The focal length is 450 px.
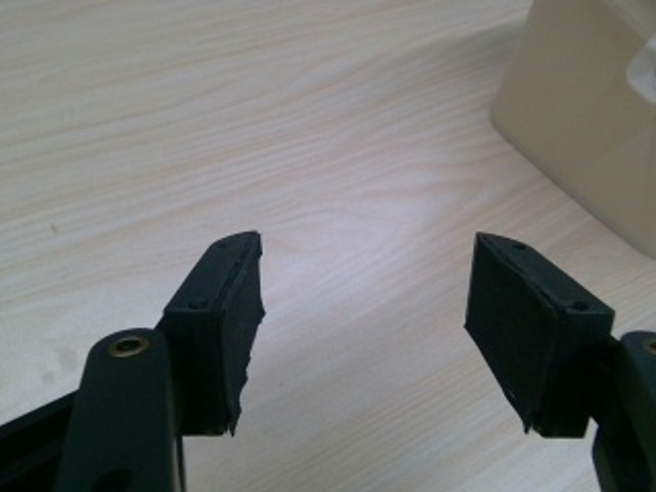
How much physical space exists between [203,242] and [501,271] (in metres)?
0.152

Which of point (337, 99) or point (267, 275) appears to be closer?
point (267, 275)

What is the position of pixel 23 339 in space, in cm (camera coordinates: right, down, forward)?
(-12.2, 3.7, 17.7)

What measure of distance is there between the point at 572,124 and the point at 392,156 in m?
0.092

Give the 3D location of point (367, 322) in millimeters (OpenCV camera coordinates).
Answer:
(17, 33, 193)

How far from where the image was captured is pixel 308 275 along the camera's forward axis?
0.204 meters

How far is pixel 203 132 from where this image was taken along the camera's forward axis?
251mm

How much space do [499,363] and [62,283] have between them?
18.1 centimetres

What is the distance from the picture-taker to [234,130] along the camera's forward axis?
0.833 ft

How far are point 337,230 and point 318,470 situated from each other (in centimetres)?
10.7

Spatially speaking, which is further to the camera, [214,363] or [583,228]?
[583,228]

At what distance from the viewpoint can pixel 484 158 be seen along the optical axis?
256mm

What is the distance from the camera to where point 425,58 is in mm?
308

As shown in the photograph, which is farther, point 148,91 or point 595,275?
point 148,91

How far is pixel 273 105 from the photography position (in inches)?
10.58

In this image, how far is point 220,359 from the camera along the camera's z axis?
0.075 m

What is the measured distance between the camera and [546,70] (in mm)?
223

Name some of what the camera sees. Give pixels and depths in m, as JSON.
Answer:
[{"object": "tub", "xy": [634, 113], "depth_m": 0.194}]
